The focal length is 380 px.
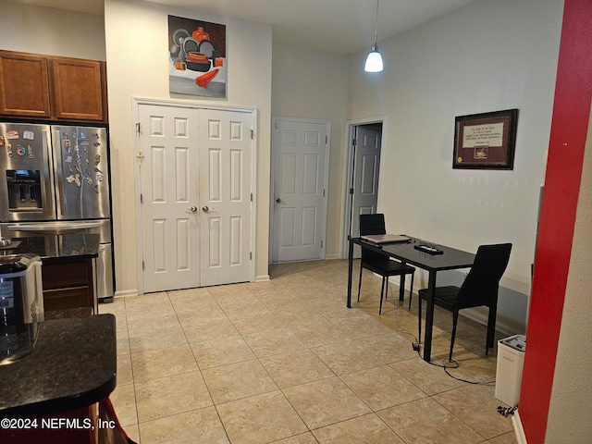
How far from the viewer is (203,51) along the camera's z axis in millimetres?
4082

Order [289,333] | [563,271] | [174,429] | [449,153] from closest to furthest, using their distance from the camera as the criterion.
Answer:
[563,271]
[174,429]
[289,333]
[449,153]

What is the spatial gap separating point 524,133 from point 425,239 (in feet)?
4.96

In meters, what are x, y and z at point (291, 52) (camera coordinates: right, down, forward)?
(-0.06, -2.37, 5.24)

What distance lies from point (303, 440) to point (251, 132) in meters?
3.35

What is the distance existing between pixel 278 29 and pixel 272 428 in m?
4.27

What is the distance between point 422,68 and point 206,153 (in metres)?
2.63

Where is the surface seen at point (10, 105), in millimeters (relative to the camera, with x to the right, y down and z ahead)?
(-2659, -1082, 3502)

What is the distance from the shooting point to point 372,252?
13.4ft

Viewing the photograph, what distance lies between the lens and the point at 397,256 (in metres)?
3.20

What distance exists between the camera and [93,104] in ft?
12.4

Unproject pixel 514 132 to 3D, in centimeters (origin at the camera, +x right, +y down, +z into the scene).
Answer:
(191, -78, 328)

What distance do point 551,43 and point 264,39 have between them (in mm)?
2866

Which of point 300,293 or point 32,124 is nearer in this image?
point 32,124

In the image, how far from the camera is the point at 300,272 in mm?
5234

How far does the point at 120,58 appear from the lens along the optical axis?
3.78 meters

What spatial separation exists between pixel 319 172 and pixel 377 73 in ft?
5.19

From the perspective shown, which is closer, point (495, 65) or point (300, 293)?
point (495, 65)

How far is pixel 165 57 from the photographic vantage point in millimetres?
3945

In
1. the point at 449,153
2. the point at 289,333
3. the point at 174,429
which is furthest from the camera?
the point at 449,153

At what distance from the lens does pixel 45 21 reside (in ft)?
13.4

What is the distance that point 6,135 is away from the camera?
339 centimetres

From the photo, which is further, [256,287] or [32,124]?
[256,287]
